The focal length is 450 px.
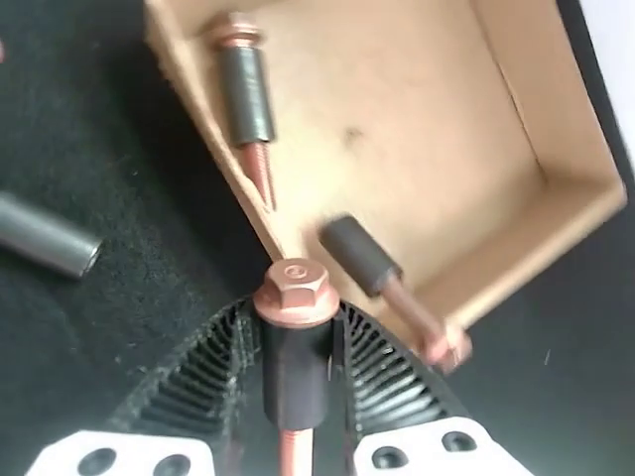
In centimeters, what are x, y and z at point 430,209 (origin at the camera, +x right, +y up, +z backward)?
(4.7, 1.3, -20.9)

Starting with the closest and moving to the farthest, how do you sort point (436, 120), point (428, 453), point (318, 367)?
point (428, 453) → point (318, 367) → point (436, 120)

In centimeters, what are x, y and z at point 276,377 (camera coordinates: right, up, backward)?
(-1.4, -3.7, -11.8)

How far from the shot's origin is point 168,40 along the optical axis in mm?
137

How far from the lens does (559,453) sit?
0.249 meters

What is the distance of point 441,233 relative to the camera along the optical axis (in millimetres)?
211

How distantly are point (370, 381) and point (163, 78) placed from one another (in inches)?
5.31

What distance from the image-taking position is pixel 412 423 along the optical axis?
8.3 cm

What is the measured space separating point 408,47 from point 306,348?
151 mm

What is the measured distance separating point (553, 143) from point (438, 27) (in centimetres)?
7.9

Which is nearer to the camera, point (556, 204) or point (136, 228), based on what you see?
point (136, 228)

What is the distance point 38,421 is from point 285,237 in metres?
0.108

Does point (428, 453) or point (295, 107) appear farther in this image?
point (295, 107)

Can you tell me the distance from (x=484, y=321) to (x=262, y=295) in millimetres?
146

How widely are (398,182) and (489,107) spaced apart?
0.063 metres

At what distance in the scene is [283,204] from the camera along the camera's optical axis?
183mm

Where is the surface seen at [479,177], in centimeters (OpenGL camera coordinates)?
(7.3, 3.0, -21.8)

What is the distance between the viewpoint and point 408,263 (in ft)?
0.674

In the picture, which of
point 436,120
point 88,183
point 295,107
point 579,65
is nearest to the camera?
point 88,183

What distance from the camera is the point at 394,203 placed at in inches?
7.96

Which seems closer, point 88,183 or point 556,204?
point 88,183

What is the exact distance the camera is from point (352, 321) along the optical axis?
0.382 feet

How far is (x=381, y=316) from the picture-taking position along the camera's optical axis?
195mm
